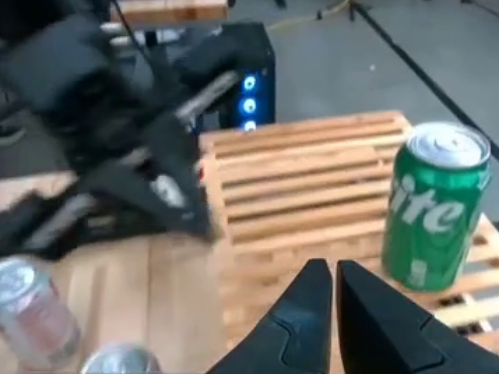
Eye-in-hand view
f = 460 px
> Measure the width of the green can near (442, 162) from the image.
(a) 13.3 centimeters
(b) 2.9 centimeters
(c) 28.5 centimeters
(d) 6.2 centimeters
(d) 6.2 centimeters
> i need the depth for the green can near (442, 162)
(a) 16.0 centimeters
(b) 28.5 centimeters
(b) 28.5 centimeters
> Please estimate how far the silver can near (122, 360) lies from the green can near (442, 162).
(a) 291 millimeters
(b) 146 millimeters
(a) 291 millimeters
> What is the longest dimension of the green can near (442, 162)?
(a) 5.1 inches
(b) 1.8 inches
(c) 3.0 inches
(a) 5.1 inches
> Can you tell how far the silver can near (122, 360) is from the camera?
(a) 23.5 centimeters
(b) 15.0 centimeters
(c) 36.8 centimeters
(c) 36.8 centimeters
